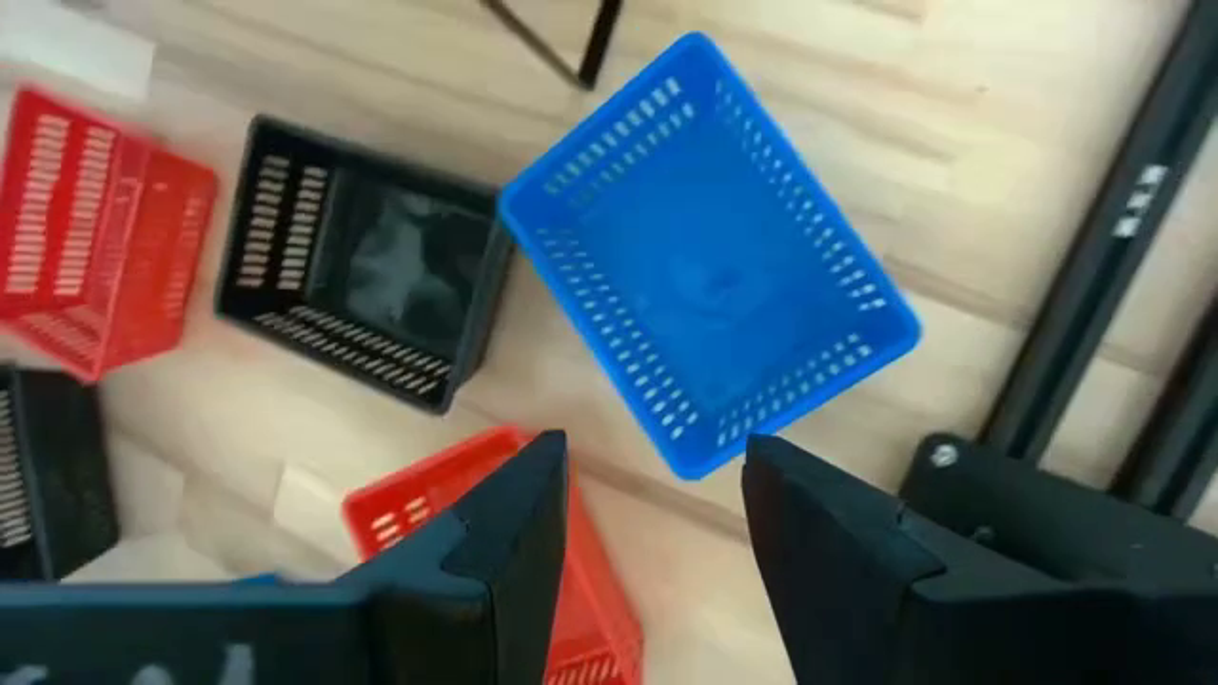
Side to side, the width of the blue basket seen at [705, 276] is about 11.7 cm.
